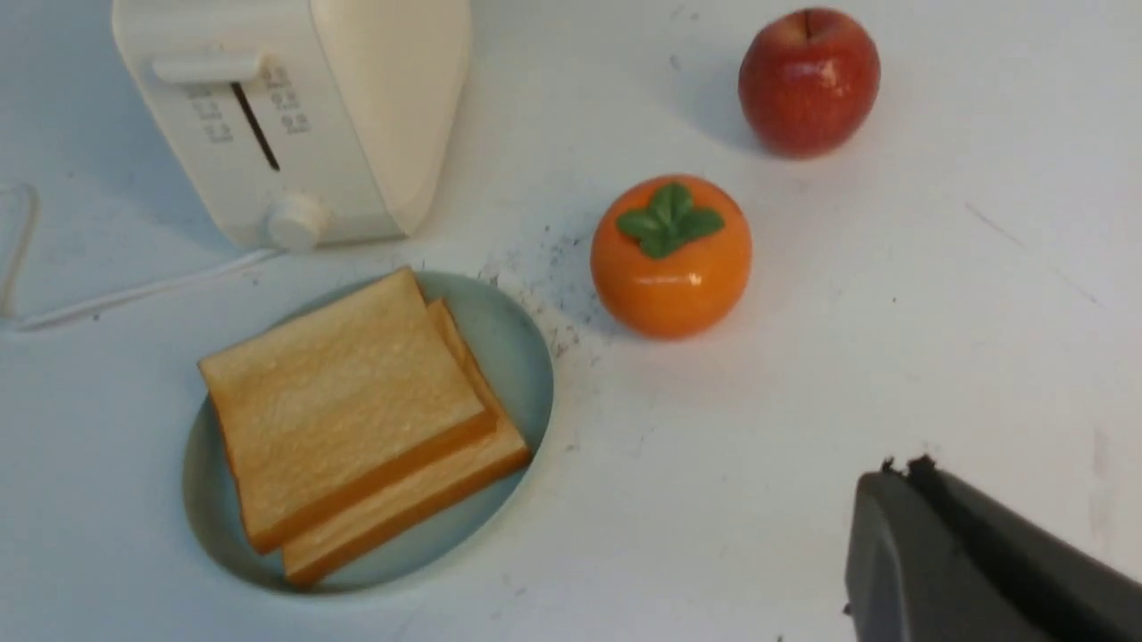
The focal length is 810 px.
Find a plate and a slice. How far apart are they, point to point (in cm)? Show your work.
Plate: at (497, 326), depth ≈ 44.0 cm
Slice: at (346, 399), depth ≈ 38.8 cm
Offset across the image ≈ 7.5 cm
Depth offset = 44.0 - 38.8 = 5.2 cm
Straight-line distance = √(offset across the image² + depth offset²) = √(7.5² + 5.2²) = 9.1 cm
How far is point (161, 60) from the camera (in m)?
0.39
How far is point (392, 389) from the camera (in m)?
0.39
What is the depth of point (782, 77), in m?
0.46
